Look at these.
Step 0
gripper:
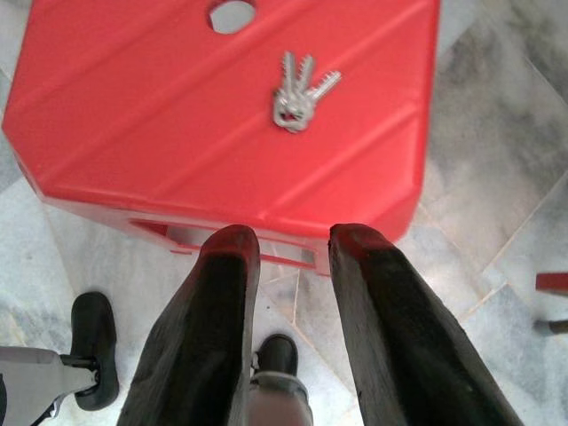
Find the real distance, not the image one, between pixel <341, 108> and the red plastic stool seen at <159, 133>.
4.4 inches
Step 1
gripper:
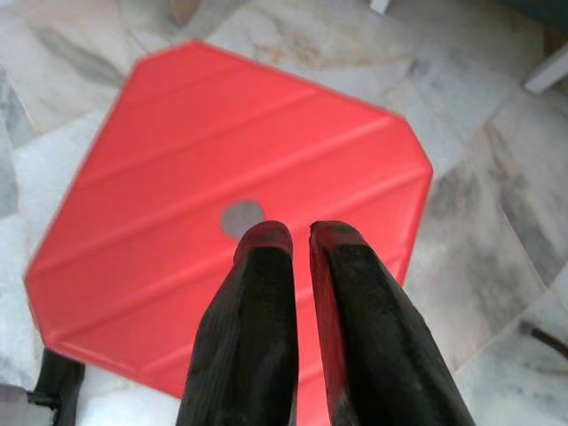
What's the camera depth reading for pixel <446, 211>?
29.4 inches
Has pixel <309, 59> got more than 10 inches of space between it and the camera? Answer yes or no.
yes
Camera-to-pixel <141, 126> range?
11.1 inches
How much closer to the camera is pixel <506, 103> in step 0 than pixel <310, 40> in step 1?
5.8 inches
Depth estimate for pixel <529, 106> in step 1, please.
32.7 inches
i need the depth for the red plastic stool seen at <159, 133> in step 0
8.5 inches
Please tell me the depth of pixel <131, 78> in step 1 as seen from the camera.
11.6 inches
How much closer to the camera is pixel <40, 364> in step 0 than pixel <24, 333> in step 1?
7.7 inches
